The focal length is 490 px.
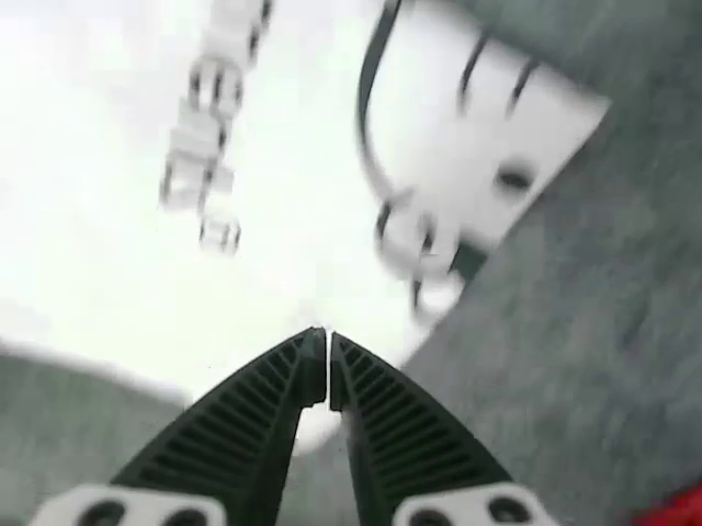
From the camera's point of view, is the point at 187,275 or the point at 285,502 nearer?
the point at 187,275

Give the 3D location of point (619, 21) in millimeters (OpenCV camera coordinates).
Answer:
(68, -64, 131)

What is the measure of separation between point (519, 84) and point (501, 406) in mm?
123

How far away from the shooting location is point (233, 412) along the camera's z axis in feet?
0.317

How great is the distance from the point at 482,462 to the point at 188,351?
0.438ft

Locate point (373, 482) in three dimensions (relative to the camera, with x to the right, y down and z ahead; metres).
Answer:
(0.002, 0.037, 0.083)

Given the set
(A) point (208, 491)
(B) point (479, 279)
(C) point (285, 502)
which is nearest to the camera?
(A) point (208, 491)

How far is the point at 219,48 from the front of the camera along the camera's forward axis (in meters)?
0.136

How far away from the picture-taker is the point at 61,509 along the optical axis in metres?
0.068

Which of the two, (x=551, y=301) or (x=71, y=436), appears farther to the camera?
(x=71, y=436)

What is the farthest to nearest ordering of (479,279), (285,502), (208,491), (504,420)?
1. (285,502)
2. (504,420)
3. (479,279)
4. (208,491)

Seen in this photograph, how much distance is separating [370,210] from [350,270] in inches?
0.90

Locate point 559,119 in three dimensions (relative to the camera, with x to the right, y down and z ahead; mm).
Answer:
(57, -41, 143)

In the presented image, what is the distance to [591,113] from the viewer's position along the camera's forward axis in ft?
0.466

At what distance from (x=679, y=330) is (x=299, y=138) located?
0.149 meters

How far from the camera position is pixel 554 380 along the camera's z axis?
0.190 m

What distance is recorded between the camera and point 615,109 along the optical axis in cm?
14.1

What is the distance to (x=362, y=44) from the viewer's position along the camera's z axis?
0.135m

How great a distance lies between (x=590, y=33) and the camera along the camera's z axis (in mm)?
132

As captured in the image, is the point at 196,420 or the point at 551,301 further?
the point at 551,301

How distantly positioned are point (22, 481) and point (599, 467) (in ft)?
0.859

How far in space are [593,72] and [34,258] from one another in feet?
0.608

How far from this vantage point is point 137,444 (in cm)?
21.4
